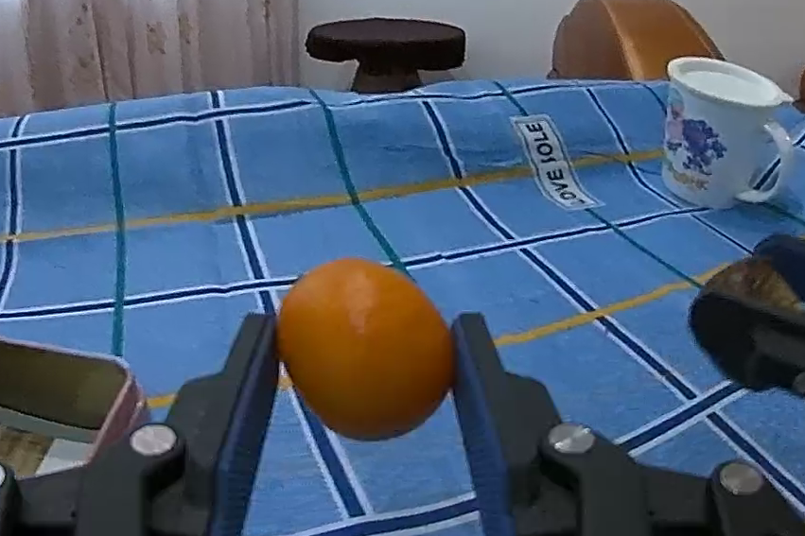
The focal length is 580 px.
Checking: how far is the orange from my camera right now?
A) 11 centimeters
B) 6 centimeters

A

Checking: how far is the white mug from my camera right now?
A) 17 centimeters
B) 4 centimeters
C) 8 centimeters
D) 36 centimeters

D

Checking: how far is the metal tin from my camera right now?
A) 34 centimeters
B) 18 centimeters

B

Checking: how far is the blue checked tablecloth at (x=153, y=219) from my camera right now?
A) 78 centimeters
B) 36 centimeters

B

How broad is the orange?
A) 6 centimeters
B) 3 centimeters

B

